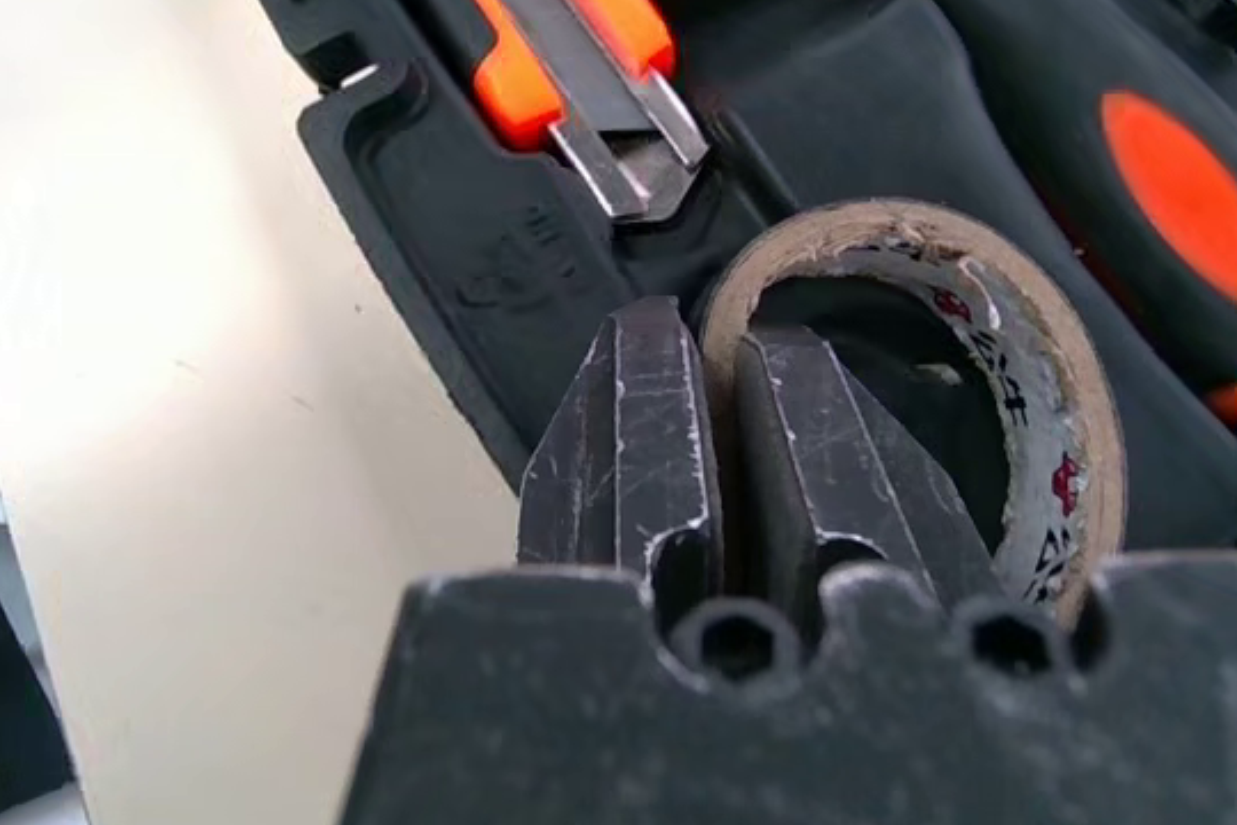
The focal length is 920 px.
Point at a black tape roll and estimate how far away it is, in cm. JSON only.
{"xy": [1036, 383], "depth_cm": 9.6}
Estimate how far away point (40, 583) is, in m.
0.132
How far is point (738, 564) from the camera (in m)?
0.076
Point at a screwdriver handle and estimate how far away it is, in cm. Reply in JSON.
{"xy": [1153, 177], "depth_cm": 11.8}
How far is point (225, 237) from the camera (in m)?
0.147
